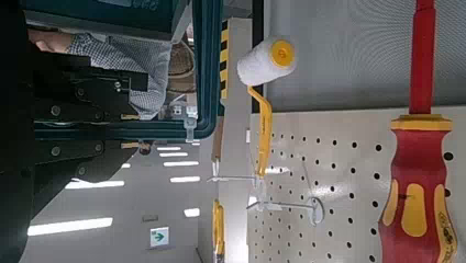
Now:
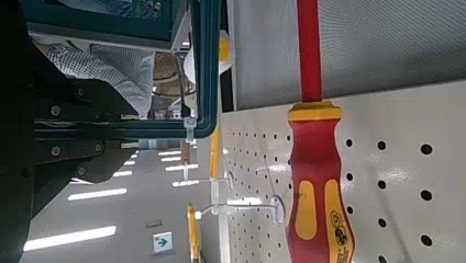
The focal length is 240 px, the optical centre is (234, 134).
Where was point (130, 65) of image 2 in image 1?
[147, 58]
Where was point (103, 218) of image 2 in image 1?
[100, 209]
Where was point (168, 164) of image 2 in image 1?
[166, 160]
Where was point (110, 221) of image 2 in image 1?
[106, 213]
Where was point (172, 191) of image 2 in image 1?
[169, 186]
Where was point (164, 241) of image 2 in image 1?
[161, 236]
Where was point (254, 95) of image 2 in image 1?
[288, 99]
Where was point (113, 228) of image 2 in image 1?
[110, 220]
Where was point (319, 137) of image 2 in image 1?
[431, 146]
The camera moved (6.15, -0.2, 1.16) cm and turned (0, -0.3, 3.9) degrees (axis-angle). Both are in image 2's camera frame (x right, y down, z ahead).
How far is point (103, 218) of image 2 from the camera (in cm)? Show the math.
In image 1: (100, 209)
Lens distortion: small
With the camera's turn undone = (100, 209) rotated by (0, 0.3, -3.9) degrees = (107, 218)
Shift in x = 107 - 103 = 4 px, too small to triangulate
Depth by eye: about 288.5 cm
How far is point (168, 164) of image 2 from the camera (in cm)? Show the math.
In image 1: (166, 160)
Lens distortion: small
With the camera's turn undone = (166, 160) rotated by (0, 0.3, -3.9) degrees = (169, 164)
Shift in x = 169 - 168 = 1 px, too small to triangulate
Depth by eye: about 336.8 cm
